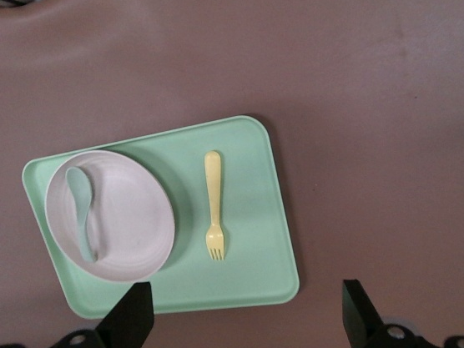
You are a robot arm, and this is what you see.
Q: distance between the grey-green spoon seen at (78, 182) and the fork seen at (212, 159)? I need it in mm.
195 millimetres
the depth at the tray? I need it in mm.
452 millimetres
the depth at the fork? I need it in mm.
420 millimetres
